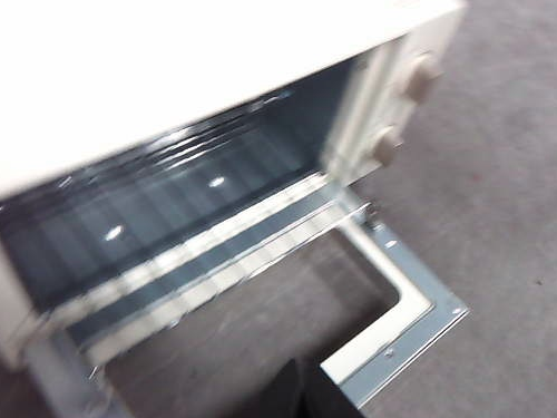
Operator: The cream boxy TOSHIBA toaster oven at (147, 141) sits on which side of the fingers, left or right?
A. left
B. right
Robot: A
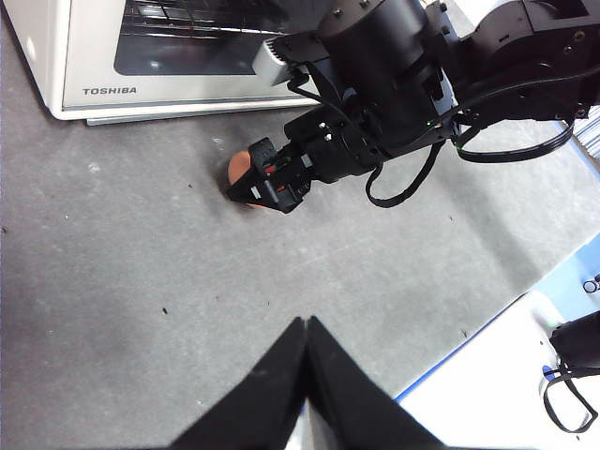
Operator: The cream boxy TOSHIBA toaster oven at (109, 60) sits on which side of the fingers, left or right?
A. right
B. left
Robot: B
